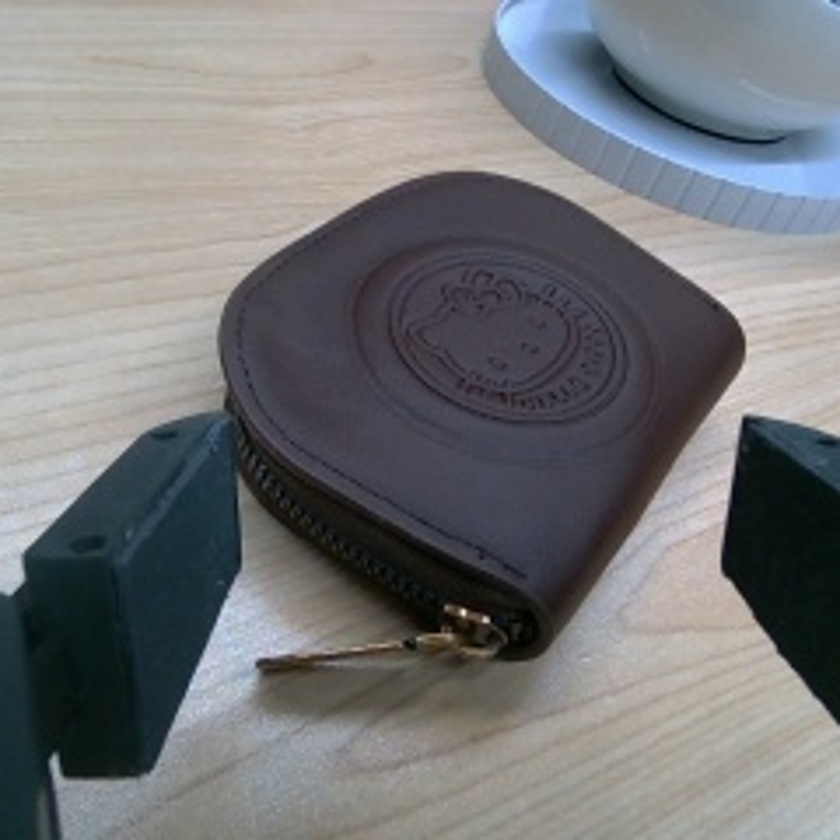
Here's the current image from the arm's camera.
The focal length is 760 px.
width of the brown zip pouch near <484, 365>? A rough figure will do.
Answer:
9cm
Estimate the distance from the camera to the brown zip pouch near <484, 365>. A rough figure will do.
Answer:
15cm
